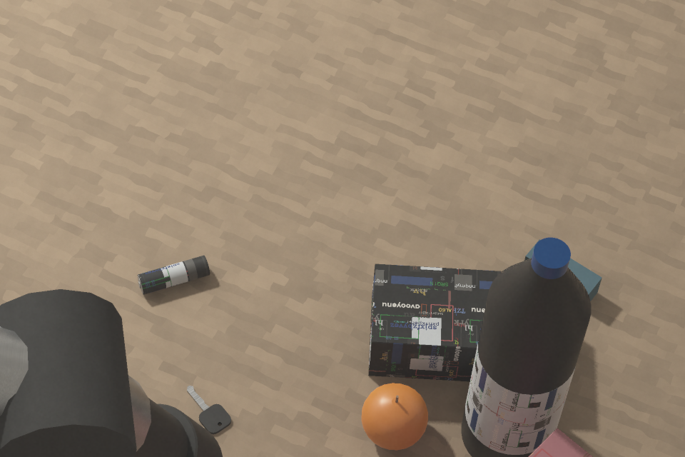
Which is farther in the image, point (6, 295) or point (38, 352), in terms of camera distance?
point (6, 295)

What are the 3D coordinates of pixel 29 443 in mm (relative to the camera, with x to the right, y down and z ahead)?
(-194, 134, 1038)

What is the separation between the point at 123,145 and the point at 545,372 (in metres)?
0.582

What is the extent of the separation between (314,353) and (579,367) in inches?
10.27

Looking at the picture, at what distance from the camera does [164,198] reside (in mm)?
1741

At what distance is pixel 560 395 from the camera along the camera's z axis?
147.5cm

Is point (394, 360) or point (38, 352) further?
point (394, 360)

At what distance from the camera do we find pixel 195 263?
1.672 m

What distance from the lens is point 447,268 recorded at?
162.8cm

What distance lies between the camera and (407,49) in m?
1.868

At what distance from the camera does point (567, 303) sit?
4.499ft

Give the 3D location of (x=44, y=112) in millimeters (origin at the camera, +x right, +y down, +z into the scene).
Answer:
(-321, -125, 1799)

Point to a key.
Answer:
(210, 414)

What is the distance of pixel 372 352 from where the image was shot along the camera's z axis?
1592 mm

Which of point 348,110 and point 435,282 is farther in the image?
point 348,110

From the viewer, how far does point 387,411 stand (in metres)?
1.545

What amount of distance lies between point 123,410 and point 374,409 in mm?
521

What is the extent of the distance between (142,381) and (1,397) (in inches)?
22.70
